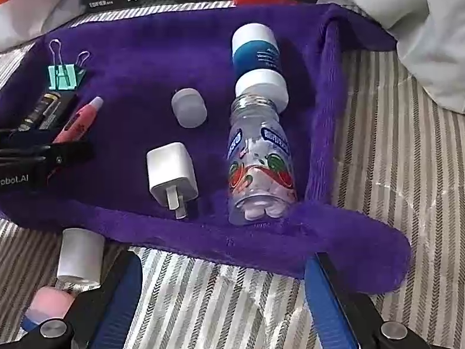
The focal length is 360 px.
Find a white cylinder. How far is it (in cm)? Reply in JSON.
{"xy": [81, 248], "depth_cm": 20.7}
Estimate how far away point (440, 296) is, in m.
0.16
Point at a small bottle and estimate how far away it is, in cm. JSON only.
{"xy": [260, 156], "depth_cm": 19.3}
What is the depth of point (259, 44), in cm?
25.2
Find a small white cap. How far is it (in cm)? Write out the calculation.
Position in the image: (269, 84)
Endpoints: (240, 77), (288, 96)
Size in pixels = √((288 - 240)² + (96 - 77)²) = 52 px
Physical size ≈ 3.4 cm
Depth = focal length × physical size / size in pixels = 360 × 3.4 / 52 = 23.5 cm
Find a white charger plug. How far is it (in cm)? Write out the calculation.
Position in the image: (172, 182)
Endpoints: (149, 187), (195, 177)
Size in pixels = √((195 - 149)² + (187 - 177)²) = 47 px
Physical size ≈ 2.8 cm
Depth = focal length × physical size / size in pixels = 360 × 2.8 / 47 = 21.4 cm
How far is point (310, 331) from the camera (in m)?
0.17
